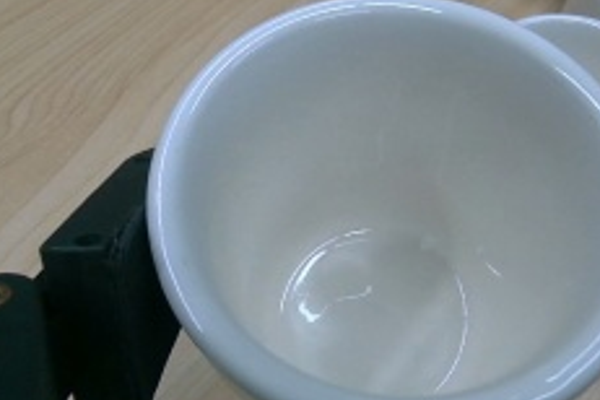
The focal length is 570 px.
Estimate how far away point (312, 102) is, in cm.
10.0
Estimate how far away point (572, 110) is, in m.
0.09
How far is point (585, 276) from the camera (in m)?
0.08
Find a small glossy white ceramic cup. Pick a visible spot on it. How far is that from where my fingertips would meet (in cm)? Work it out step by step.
Where the fingertips would meet: at (373, 175), depth ≈ 10.8 cm
Small glossy white ceramic cup: at (406, 216), depth ≈ 12.1 cm
Ahead = object depth − fingertip depth = 12.1 − 10.8 = 1.3 cm
Right of the fingertips ≈ 0.8 cm
Down from the fingertips ≈ 0.8 cm
Distance = √(ahead² + right² + down²) = √(1.3² + 0.8² + 0.8²) = 1.7 cm
